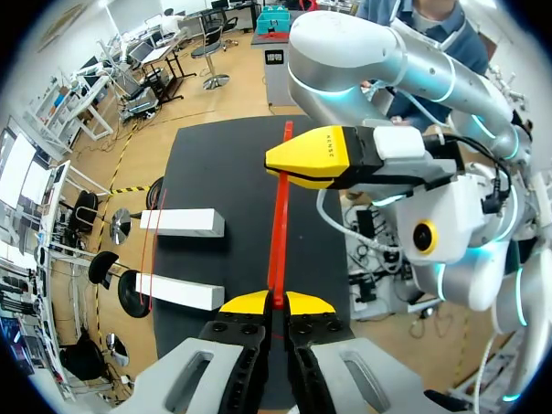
the surface at [245, 102] range from camera = 192.8 centimetres
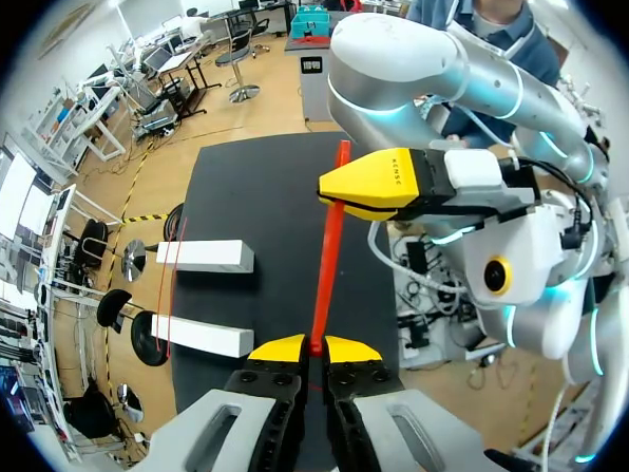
the surface at [134, 307] range from camera = 132.4 centimetres
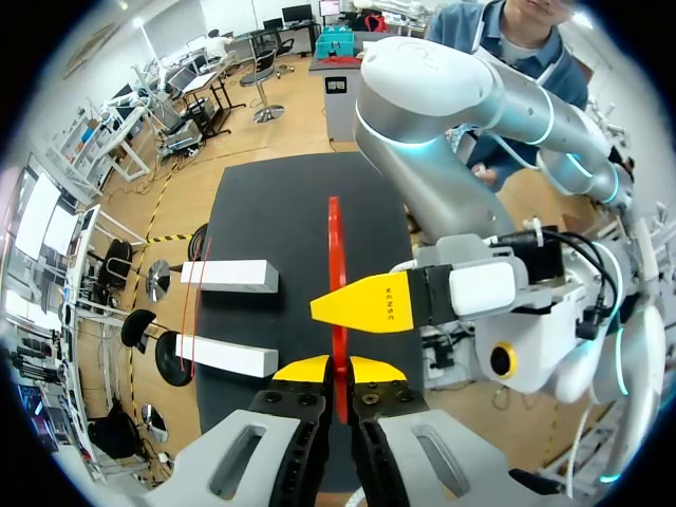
the surface at [238, 93] range from camera = 242.8 centimetres
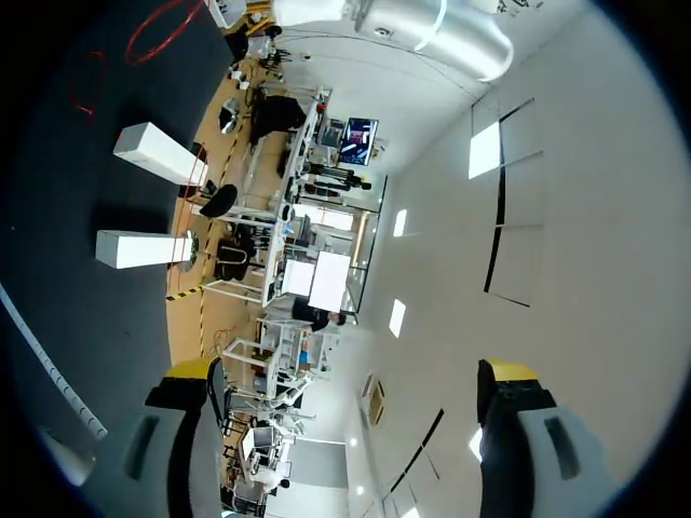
the surface at [380, 369] range from camera = 405.2 centimetres
